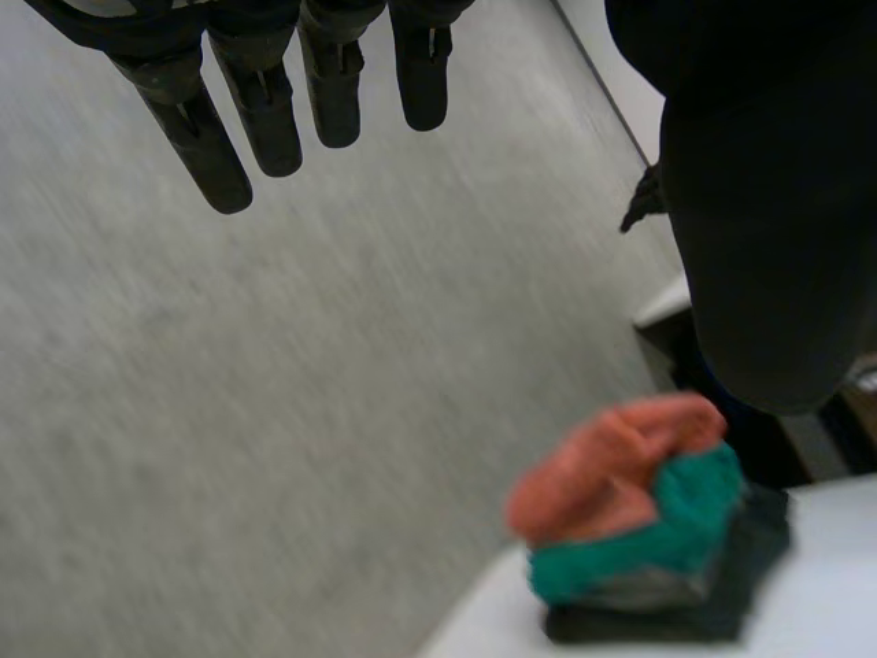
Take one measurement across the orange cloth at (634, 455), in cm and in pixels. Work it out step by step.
Physical span ≈ 22.7 cm
Endpoints: (538, 546), (698, 396)
Span in pixels = √((698 - 538)² + (546 - 396)²) = 219 px
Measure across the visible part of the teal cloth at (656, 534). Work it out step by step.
Physical span ≈ 23.2 cm
Endpoints: (554, 604), (742, 477)
Span in pixels = √((742 - 554)² + (604 - 477)²) = 227 px
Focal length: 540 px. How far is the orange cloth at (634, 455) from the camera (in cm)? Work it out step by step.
Distance from the camera = focal length · physical span / span in pixels = 540 · 22.7 / 219 = 56.0 cm
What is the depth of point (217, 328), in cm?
72.5
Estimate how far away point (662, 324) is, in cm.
183.4
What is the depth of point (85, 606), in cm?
51.7
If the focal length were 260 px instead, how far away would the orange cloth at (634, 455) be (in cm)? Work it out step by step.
Distance from the camera = focal length · physical span / span in pixels = 260 · 22.7 / 219 = 26.9 cm
